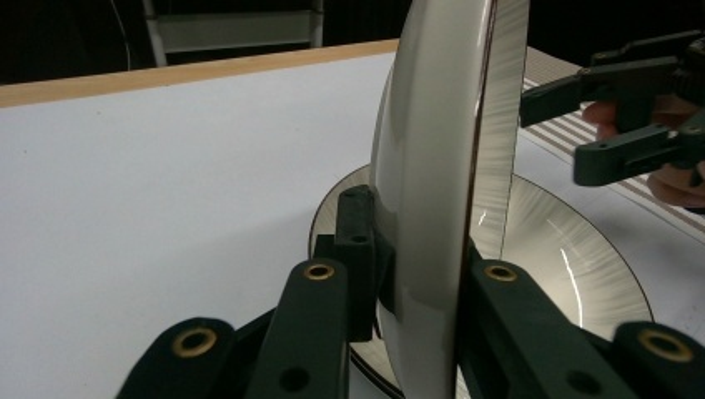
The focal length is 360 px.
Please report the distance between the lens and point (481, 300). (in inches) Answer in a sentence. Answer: From where the picture was taken, point (481, 300) is about 2.6 in away.
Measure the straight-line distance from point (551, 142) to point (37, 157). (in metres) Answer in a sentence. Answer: A string stretched from point (551, 142) to point (37, 157) would measure 0.466 m.
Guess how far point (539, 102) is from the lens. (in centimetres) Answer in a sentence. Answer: In camera coordinates, point (539, 102) has a depth of 24.5 cm.
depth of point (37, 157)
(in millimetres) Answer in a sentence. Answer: Point (37, 157) lies at roughly 270 mm from the camera.
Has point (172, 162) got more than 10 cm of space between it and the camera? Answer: yes
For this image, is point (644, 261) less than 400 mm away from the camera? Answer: yes
